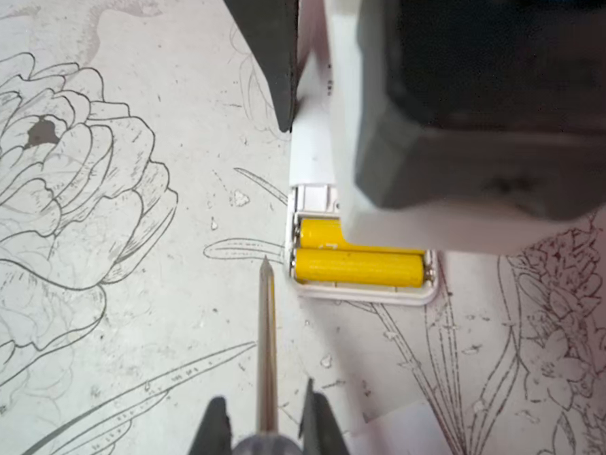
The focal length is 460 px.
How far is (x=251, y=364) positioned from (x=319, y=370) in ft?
0.077

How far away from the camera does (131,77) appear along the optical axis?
19.8cm

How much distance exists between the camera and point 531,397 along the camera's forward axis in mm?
164

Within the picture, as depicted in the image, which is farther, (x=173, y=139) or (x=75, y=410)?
(x=173, y=139)

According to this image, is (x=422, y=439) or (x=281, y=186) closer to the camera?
(x=422, y=439)

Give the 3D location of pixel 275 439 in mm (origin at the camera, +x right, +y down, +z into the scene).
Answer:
(-5, 35, 87)

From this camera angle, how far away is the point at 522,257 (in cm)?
17.5

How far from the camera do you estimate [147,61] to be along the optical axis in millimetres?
199

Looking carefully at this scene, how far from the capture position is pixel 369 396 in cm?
16.5

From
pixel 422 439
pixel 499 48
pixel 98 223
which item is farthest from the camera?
pixel 98 223

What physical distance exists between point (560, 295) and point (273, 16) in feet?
0.434

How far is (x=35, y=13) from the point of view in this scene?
0.683 feet

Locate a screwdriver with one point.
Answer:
(266, 372)

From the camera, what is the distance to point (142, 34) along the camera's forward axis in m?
0.203

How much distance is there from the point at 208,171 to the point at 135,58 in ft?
0.216

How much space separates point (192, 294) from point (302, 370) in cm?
4.7

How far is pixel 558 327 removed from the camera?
0.169 meters

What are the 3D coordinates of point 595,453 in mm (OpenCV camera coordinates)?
(89, 63, 160)
